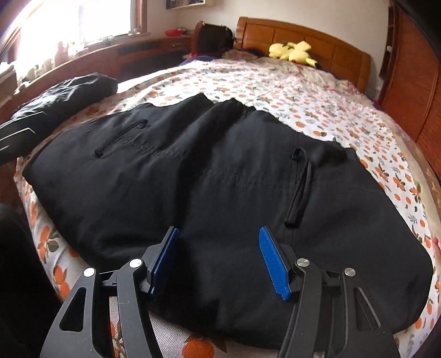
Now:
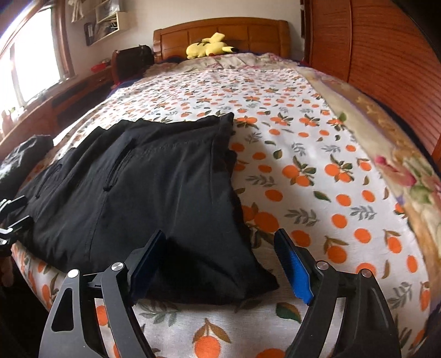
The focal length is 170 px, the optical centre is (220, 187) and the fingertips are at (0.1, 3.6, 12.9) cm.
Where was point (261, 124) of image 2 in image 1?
[372, 172]
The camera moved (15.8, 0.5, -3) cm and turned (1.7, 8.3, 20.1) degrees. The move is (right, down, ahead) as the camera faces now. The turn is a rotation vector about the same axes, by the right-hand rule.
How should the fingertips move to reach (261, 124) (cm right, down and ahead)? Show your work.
Same point in image 1: (372, 172)
Lens distortion: too large to triangulate
Depth by eye ≈ 31.1 cm
Right of the camera ≈ 8.0 cm
Down from the camera ≈ -12.4 cm
Offset = (right, down, depth) - fingertips = (8.0, -12.4, 31.1) - (0.1, 3.6, 12.9) = (7.9, -16.0, 18.2) cm
If I closed now, would that point be between the fingertips? no
